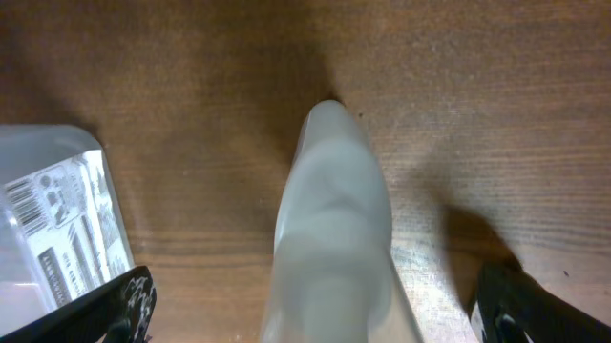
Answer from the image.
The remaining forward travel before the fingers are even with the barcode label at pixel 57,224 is 4.4 centimetres.
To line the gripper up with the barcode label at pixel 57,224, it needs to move 11.2 centimetres to the left.
